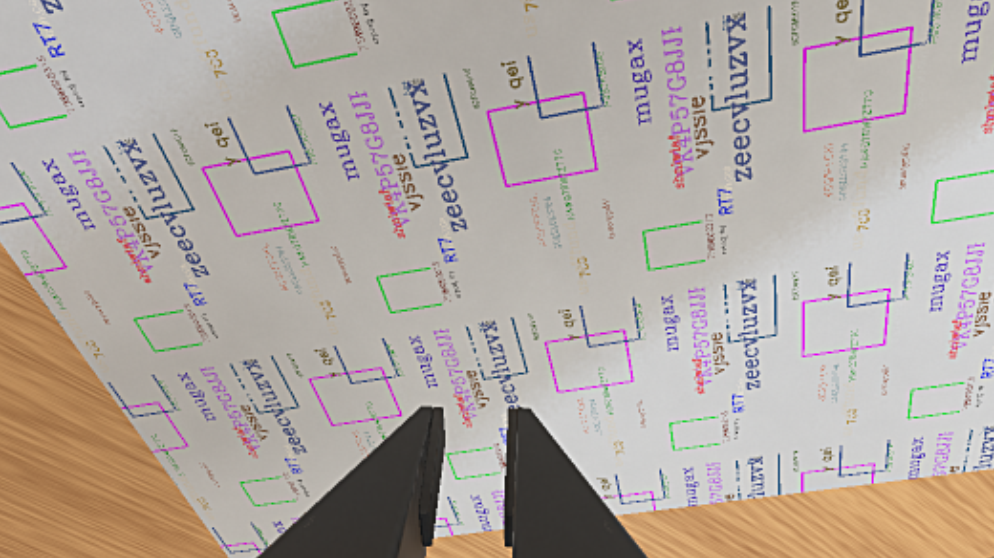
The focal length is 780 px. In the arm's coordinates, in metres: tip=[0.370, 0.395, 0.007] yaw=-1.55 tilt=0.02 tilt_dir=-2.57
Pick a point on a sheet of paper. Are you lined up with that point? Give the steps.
Sheet of paper: at (555, 205)
Where the gripper would land: (489, 236)
Error right in the picture ≈ 0.016 m
Error up in the picture ≈ 0.009 m
Picture right, in the arm's axes = (cos(yaw), sin(yaw)) = (cos(-1.55), sin(-1.55)) = (0.021, -1.000)
Picture up, in the arm's axes = (-sin(yaw), cos(yaw)) = (1.000, 0.021)
Move = error right * picture right + error up * picture up = 0.016 * (0.021, -1.000) + 0.009 * (1.000, 0.021) = (0.009, -0.016) m
Goal = tip + move = (0.370, 0.395) + (0.009, -0.016) = (0.379, 0.379) m
Distance to move = sqrt(0.009^2 + (-0.016)^2) = 0.018 m
Lined up (within 0.02 m)? 0.018 < 0.02, so yes
